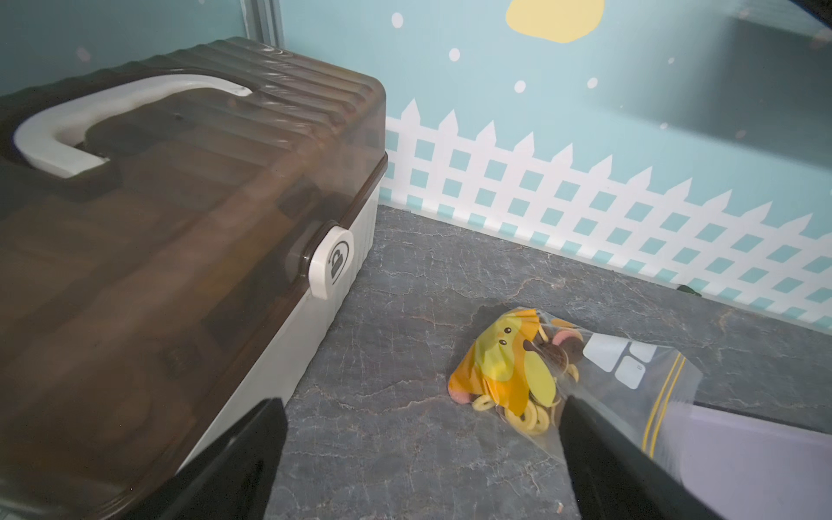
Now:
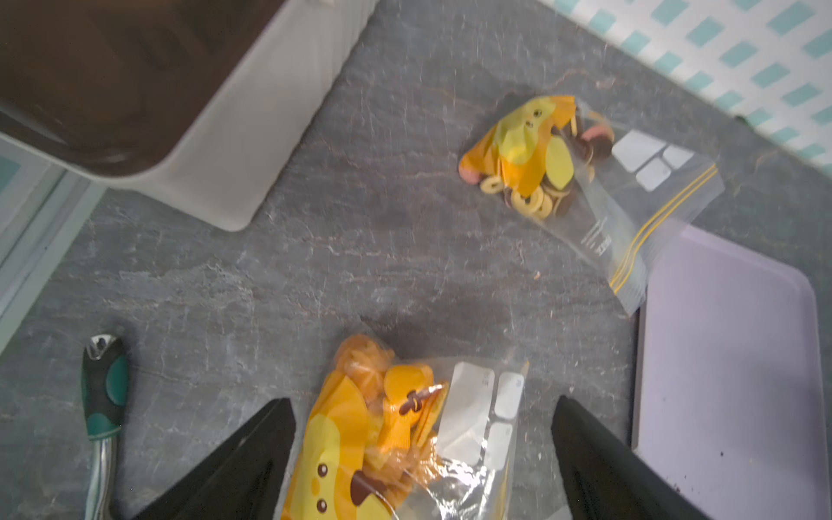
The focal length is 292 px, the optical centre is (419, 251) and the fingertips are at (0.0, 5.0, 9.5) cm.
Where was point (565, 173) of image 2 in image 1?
[548, 389]
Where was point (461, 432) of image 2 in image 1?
out of view
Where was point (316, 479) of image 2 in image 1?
out of view
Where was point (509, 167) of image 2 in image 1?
[495, 385]
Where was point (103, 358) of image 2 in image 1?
out of view
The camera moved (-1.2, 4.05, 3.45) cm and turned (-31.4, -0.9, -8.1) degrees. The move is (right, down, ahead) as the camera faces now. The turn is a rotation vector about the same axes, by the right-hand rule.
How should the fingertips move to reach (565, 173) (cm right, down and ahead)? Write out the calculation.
In image 1: (548, 389)
Lens distortion: small, but non-square pixels can throw off triangulation
Depth: about 25.1 cm
Right of the camera: about 12.5 cm
Down from the camera: about -6.3 cm
Offset = (right, down, depth) - fingertips = (12.5, -6.3, 25.1) - (0.0, 5.0, 9.5) = (12.5, -11.3, 15.6) cm
Is that point where the fingertips would close? no
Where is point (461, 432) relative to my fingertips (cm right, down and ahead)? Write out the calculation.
In image 1: out of view, so can't triangulate
Depth: about 18.9 cm
Right of the camera: about 2.7 cm
Down from the camera: about 11.0 cm
Offset = (right, down, depth) - fingertips = (2.7, 11.0, 18.9) - (0.0, 5.0, 9.5) = (2.7, 6.0, 9.4) cm
Is that point where the fingertips would close? no
